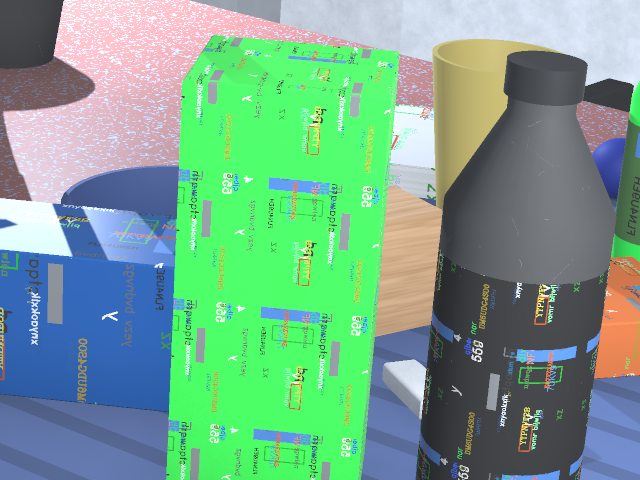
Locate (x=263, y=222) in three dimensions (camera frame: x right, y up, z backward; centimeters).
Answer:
(-2.1, 0.6, -60.2)

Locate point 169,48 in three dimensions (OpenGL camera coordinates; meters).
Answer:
(-0.124, 0.158, -1.348)

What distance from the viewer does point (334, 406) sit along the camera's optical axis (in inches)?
24.64

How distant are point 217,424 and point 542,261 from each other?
0.461 ft

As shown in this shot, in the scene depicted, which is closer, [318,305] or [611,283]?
[318,305]

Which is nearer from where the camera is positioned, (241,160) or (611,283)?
(241,160)

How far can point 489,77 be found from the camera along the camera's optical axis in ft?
3.012

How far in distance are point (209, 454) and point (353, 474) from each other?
0.057 metres

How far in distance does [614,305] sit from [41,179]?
388 millimetres

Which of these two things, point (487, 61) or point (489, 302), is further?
point (487, 61)

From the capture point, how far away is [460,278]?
61.8 centimetres

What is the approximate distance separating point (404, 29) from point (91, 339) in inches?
143.93

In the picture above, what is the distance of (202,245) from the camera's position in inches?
23.93

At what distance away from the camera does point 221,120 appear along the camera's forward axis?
0.590m

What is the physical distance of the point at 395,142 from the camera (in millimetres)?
1076

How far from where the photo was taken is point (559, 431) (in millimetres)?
632

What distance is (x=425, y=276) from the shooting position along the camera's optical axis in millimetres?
835
